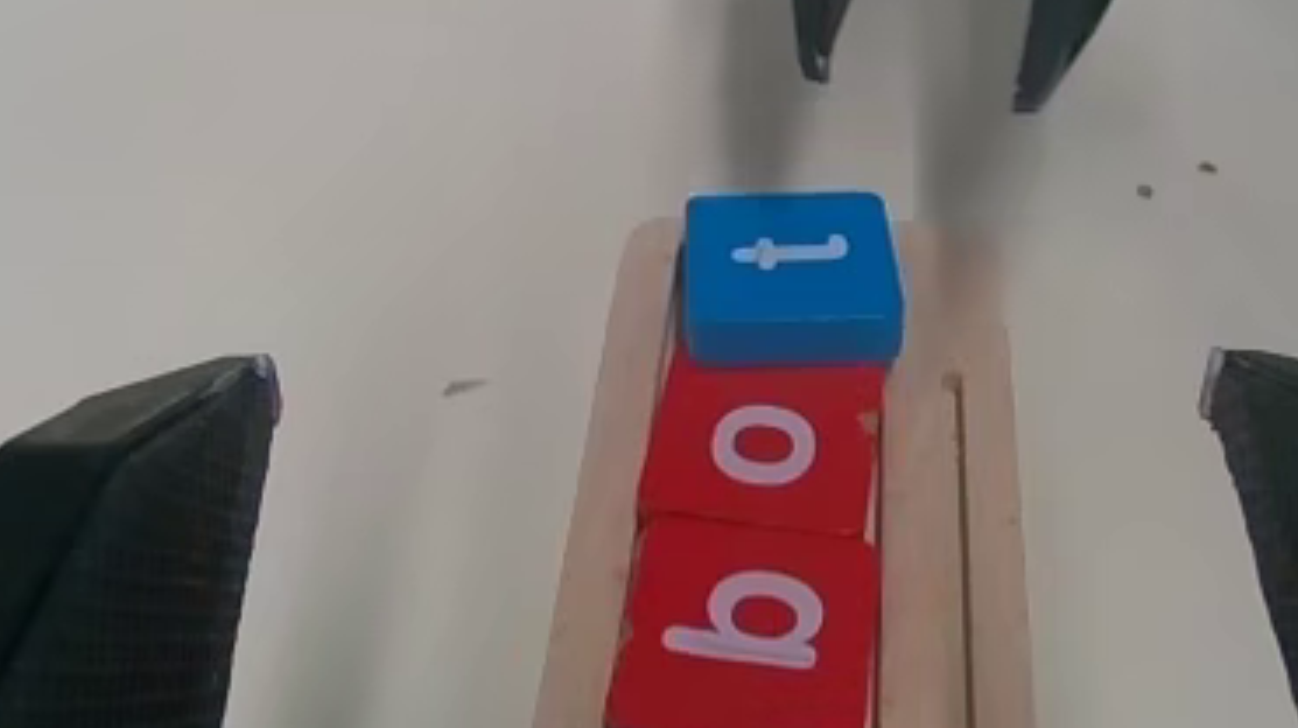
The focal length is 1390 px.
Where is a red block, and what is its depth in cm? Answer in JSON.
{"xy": [746, 656], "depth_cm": 16.7}
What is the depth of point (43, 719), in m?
0.067
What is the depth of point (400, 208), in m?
0.244
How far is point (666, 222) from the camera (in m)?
0.232
